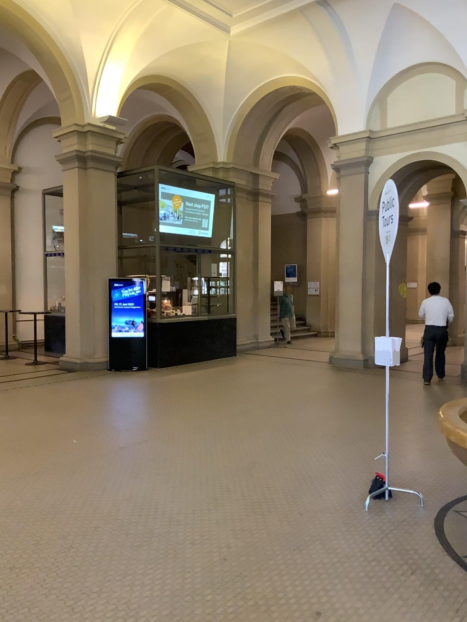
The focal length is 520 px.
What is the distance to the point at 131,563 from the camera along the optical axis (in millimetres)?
3059

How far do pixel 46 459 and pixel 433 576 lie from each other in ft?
11.1

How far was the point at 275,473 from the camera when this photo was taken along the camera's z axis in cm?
447

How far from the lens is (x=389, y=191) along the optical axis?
13.0ft

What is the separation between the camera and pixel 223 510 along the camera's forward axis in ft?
12.3

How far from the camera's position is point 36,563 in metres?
3.04

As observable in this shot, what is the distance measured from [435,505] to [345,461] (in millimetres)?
994

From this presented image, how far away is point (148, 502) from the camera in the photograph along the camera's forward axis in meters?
3.89

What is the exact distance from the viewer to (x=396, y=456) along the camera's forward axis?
490cm

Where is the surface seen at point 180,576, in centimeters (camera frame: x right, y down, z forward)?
(-30, 154, 293)

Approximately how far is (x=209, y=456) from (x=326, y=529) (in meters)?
1.66

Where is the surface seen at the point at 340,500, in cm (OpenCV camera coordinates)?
(82, 149, 391)

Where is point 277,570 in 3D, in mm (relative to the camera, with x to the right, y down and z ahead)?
(258, 1537, 2979)

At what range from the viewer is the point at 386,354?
392cm

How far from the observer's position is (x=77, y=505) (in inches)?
151
